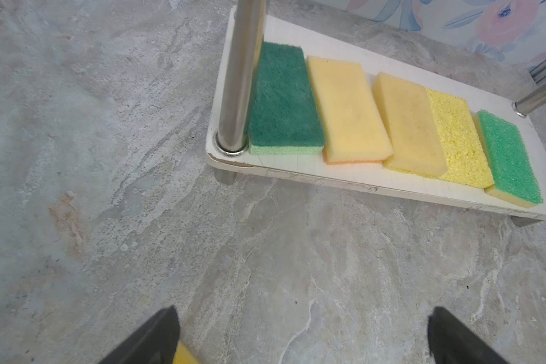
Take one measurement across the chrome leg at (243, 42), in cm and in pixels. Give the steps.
Real span ≈ 1.5 cm
Opposite edges: (232, 41), (261, 45)
Span in pixels = √((261 − 232)² + (45 − 41)²) = 29 px
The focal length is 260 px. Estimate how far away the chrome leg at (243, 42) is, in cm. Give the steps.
Depth = focal length × real span ÷ span in pixels = 260 × 1.5 ÷ 29 = 13.4 cm
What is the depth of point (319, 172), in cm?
24.7
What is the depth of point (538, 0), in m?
0.565
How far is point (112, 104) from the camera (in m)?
0.275
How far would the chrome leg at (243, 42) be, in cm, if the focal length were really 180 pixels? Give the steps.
Depth = focal length × real span ÷ span in pixels = 180 × 1.5 ÷ 29 = 9.3 cm
